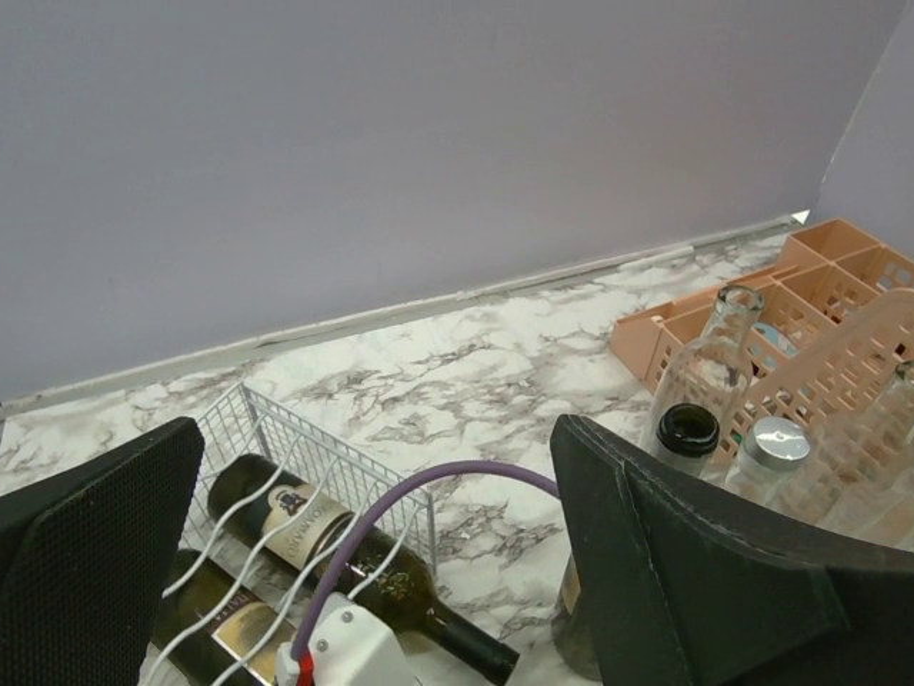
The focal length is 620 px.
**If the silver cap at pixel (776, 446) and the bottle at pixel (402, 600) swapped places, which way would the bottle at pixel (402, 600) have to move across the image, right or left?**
Right.

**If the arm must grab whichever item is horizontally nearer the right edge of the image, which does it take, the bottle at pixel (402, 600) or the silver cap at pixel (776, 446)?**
The silver cap.

